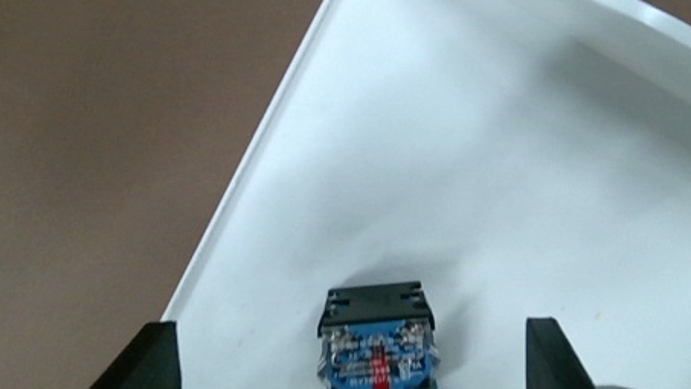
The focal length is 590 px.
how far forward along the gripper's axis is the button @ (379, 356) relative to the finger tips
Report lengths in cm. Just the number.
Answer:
1.1
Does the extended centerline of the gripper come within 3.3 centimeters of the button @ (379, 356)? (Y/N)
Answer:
Y
